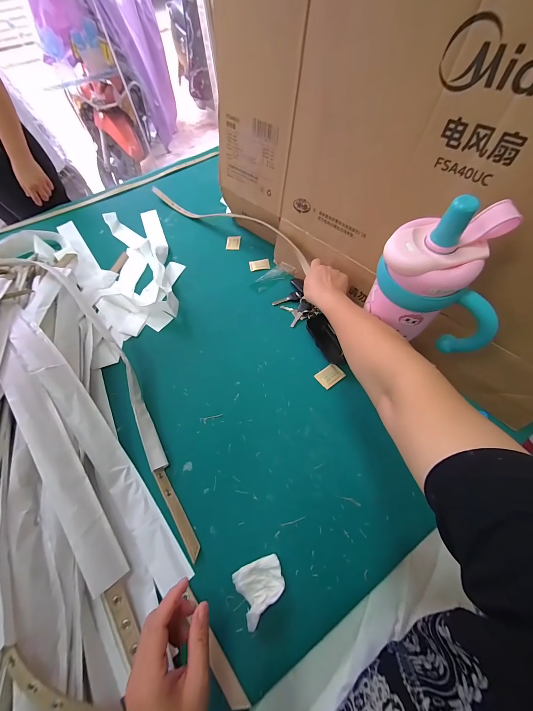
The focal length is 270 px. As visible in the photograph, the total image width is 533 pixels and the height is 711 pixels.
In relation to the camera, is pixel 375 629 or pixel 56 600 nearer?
pixel 56 600

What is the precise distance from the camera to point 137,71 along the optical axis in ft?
6.305

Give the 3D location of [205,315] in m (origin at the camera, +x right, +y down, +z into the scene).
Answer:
(-0.138, -0.089, 0.605)

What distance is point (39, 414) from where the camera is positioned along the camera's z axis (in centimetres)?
40.3

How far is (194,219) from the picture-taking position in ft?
2.607

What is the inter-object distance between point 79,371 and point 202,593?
0.407 metres

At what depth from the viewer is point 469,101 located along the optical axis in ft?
1.026

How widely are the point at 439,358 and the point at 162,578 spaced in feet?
1.798

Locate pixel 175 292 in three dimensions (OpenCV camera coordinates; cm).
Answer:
(-21.3, -14.8, 63.2)

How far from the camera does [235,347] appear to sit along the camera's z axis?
557mm

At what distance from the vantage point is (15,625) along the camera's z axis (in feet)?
0.877

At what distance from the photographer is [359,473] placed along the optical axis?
0.420 meters

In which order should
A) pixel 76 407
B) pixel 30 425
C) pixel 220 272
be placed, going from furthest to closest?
pixel 220 272 > pixel 76 407 > pixel 30 425

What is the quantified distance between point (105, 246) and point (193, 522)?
2.417 feet

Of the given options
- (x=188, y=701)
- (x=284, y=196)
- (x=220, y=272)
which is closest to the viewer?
(x=188, y=701)

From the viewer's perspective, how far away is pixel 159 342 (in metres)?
0.572

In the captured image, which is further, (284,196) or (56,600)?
(284,196)

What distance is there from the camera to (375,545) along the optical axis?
0.376m

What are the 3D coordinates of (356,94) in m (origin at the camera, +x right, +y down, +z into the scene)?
(0.131, -0.378, 0.391)

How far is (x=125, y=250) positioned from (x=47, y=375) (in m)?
0.434

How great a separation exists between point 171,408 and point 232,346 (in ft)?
0.549

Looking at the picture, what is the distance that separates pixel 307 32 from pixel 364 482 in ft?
2.192

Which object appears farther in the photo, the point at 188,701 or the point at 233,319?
the point at 233,319
